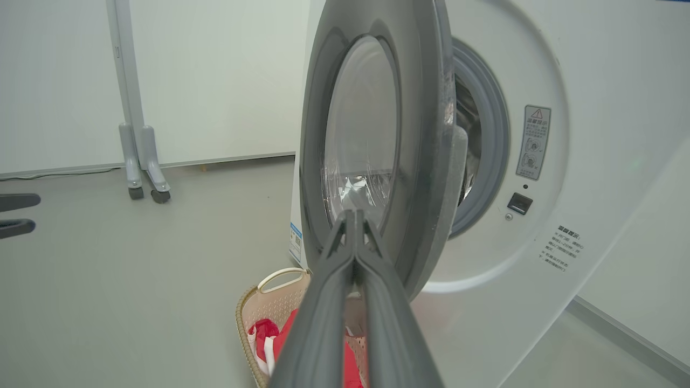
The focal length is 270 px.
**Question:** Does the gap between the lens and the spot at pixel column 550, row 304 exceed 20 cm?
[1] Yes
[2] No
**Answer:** 1

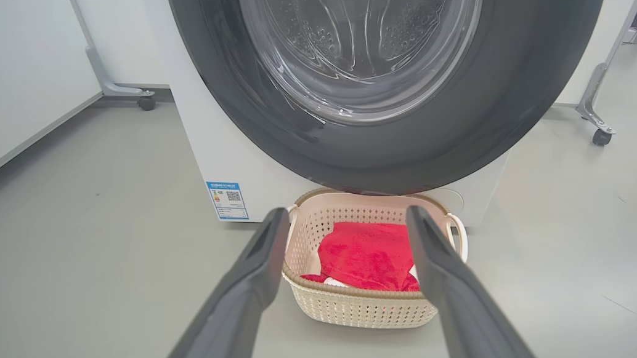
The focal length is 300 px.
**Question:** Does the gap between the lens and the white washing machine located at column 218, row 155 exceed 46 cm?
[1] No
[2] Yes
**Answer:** 2

